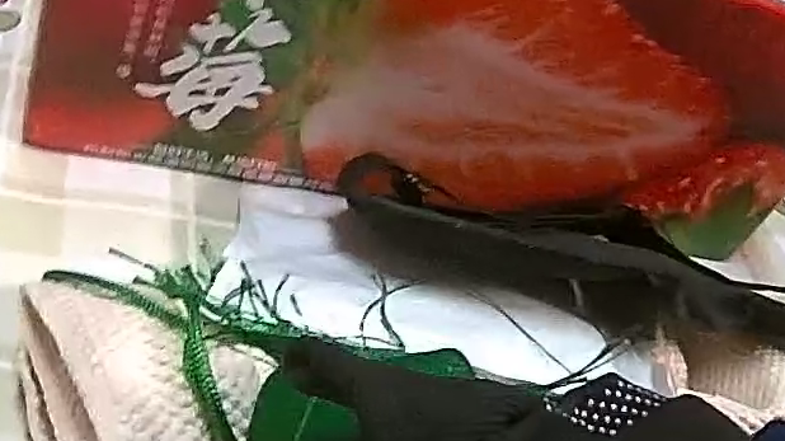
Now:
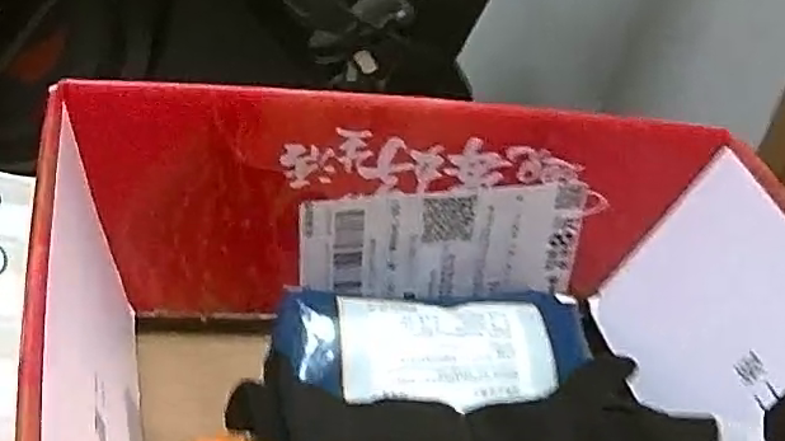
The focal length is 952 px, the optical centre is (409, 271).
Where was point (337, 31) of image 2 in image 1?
out of view
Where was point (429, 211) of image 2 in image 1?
out of view
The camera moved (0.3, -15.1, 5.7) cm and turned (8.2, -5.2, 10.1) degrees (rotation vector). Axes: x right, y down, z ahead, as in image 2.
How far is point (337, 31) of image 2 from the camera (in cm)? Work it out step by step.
Same point in image 1: out of view, so can't triangulate
Estimated depth ≈ 89.9 cm
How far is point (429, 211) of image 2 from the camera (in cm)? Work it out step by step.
Same point in image 1: out of view, so can't triangulate
Estimated depth ≈ 41.7 cm
